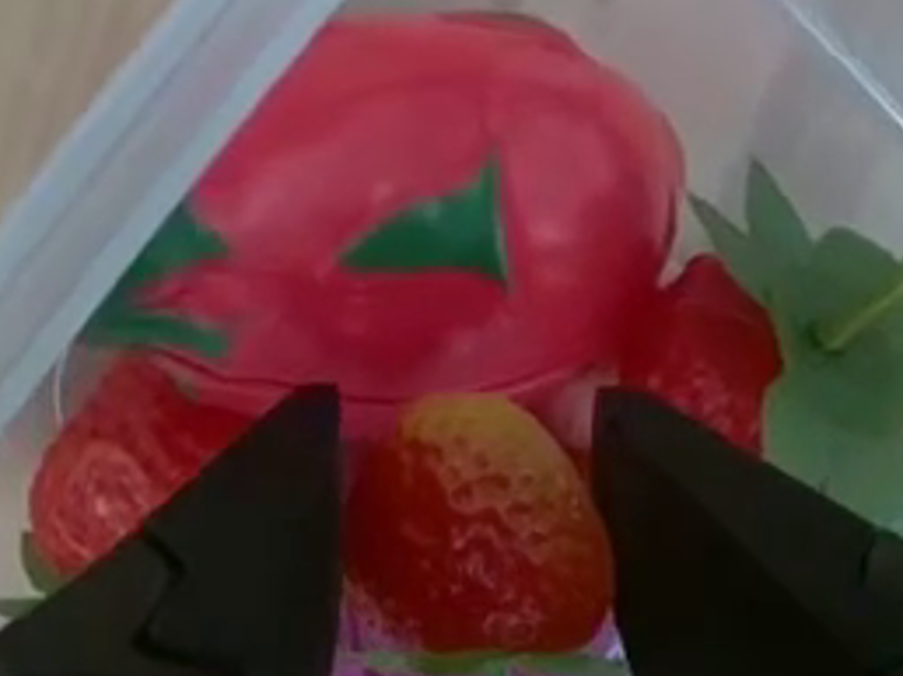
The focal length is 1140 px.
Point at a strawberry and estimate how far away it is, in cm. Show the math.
Position in the image: (698, 359)
Edges: (648, 309), (774, 378)
Span in pixels = √((774 - 648)² + (378 - 309)²) = 144 px
Physical span ≈ 1.5 cm
Distance = focal length · physical span / span in pixels = 1140 · 1.5 / 144 = 11.9 cm
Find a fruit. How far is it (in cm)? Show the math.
Position in the image: (481, 569)
Edges: (477, 397), (477, 649)
Span in pixels = 649 - 397 = 252 px
Physical span ≈ 2.2 cm
Distance = focal length · physical span / span in pixels = 1140 · 2.2 / 252 = 10.0 cm
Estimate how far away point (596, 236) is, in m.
0.123
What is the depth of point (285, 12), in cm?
14.9
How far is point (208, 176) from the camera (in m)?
0.124
